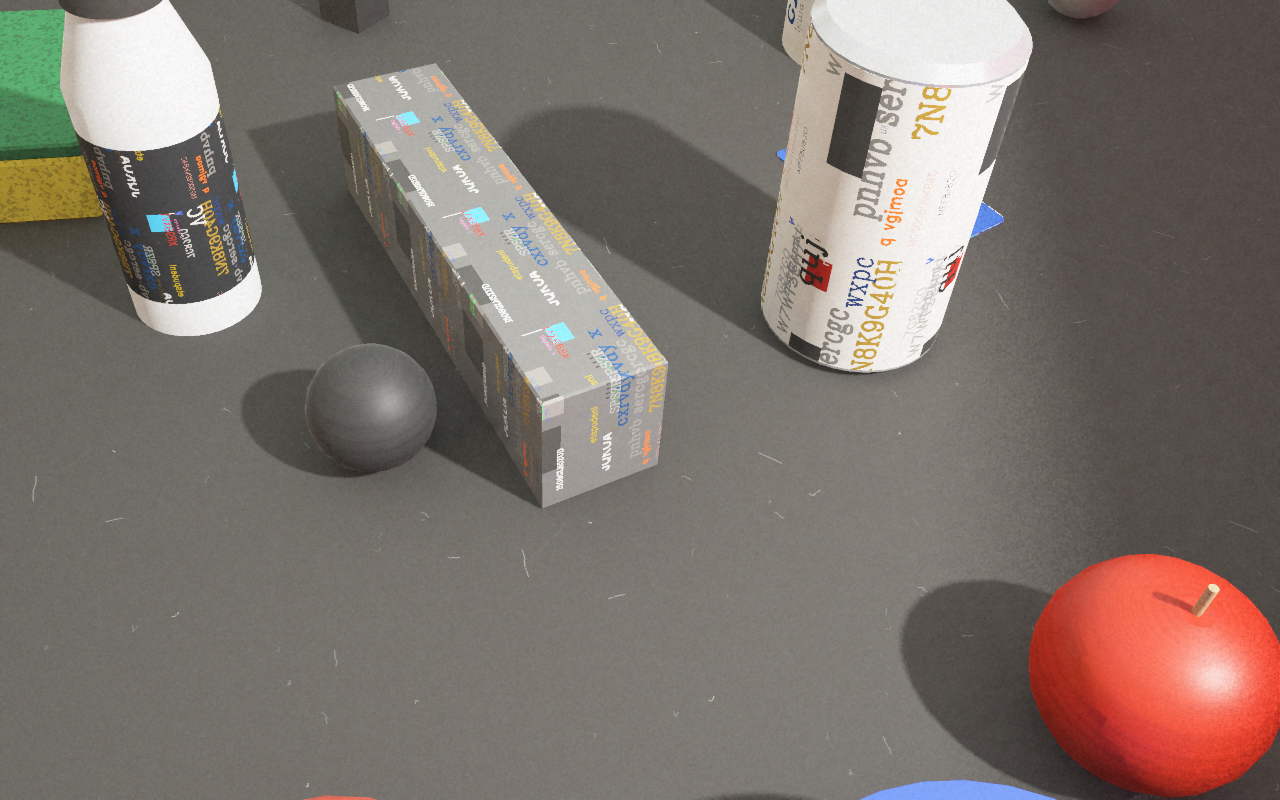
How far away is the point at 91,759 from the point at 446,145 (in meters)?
0.23

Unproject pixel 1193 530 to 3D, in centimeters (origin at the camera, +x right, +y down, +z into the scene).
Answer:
(17.7, 4.2, 37.5)

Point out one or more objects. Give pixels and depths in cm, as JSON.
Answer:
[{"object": "can", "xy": [887, 172], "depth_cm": 35.0}, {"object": "ball", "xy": [370, 408], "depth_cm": 34.4}]

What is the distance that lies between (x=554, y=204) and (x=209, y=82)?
0.492 ft

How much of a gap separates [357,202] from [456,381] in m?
0.11

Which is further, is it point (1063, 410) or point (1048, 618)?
point (1063, 410)

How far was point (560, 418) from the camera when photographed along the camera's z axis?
1.112ft

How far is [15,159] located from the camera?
1.392 ft

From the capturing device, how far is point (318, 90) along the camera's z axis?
519 mm

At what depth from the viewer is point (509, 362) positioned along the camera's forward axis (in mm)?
346

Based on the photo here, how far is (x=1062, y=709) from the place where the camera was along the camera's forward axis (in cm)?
29.3

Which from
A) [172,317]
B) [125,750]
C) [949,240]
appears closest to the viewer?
[125,750]

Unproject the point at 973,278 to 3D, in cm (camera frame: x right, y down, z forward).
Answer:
(13.0, -4.7, 45.6)

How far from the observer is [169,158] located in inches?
14.12

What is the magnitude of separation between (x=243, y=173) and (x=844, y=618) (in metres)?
0.30

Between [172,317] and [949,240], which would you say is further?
[172,317]

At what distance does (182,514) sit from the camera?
35.6cm

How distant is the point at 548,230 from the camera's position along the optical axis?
38.5 cm
